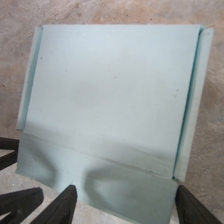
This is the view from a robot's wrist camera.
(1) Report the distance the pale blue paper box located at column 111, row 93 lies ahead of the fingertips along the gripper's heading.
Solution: 0.04 metres
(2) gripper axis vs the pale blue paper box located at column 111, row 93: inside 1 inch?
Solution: No
